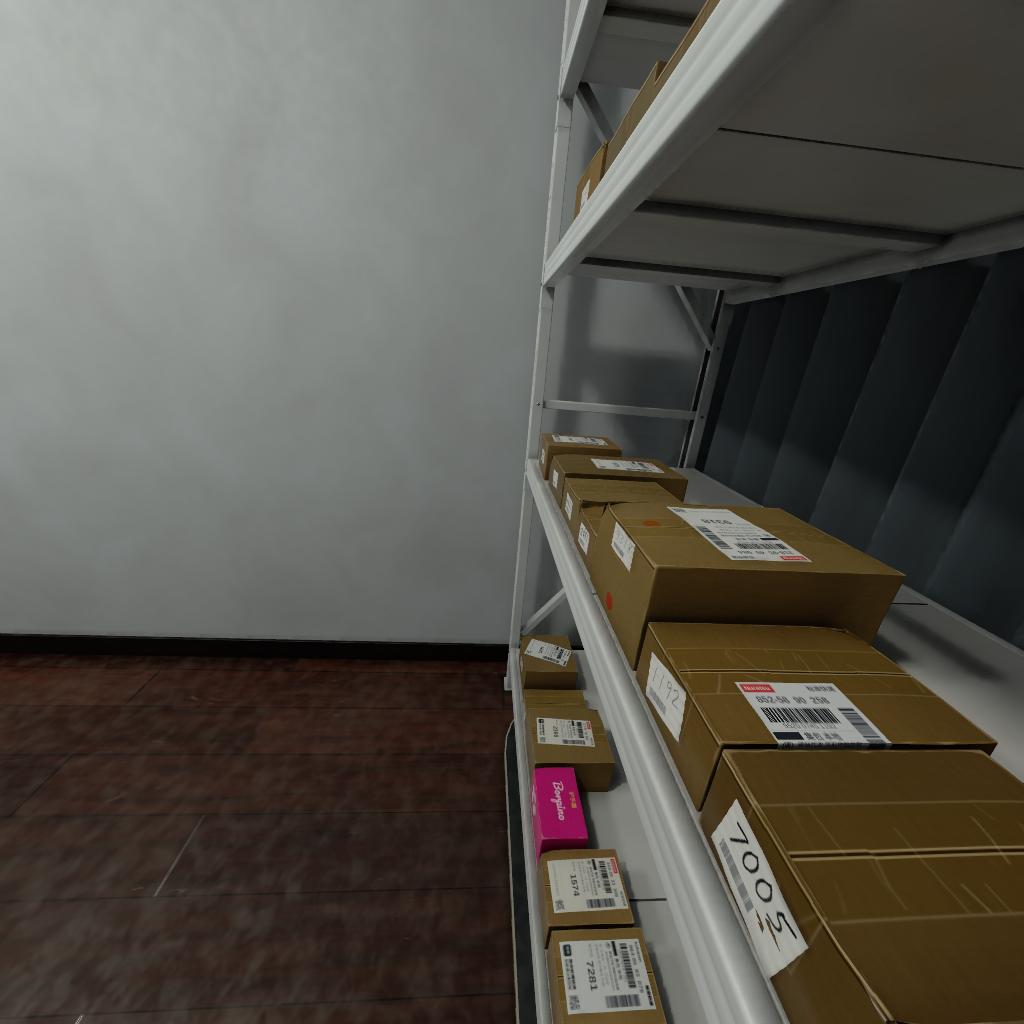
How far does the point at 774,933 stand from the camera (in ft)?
0.637

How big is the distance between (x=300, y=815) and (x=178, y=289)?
1416 millimetres

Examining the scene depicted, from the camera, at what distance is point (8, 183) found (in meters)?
0.989

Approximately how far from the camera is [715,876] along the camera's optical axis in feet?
0.770

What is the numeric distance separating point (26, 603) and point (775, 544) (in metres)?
2.194

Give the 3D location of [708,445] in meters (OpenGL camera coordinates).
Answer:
(0.601, 0.203, -1.240)

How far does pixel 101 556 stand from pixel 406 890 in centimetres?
140.3

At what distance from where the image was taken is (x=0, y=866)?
2.919ft

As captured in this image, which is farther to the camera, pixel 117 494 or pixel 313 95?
pixel 117 494

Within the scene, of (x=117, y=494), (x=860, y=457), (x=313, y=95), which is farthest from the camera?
(x=117, y=494)

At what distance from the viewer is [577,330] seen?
1185 mm

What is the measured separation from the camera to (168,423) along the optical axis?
121.2 cm

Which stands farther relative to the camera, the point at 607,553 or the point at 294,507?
the point at 294,507

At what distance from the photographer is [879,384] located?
0.686 metres

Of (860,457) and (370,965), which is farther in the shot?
(370,965)

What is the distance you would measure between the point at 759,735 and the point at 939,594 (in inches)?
21.86

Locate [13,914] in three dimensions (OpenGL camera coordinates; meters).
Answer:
(-1.008, -0.814, -0.820)

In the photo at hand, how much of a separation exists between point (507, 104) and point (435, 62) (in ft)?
0.604

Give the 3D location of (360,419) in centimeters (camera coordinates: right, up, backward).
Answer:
(-46.3, 28.3, -124.0)

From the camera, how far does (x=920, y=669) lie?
1.383 feet

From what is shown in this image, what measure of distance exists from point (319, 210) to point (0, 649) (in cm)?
187.5

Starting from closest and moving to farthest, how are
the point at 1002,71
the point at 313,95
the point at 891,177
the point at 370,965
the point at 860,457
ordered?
the point at 1002,71
the point at 891,177
the point at 860,457
the point at 370,965
the point at 313,95

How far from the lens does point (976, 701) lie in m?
0.384
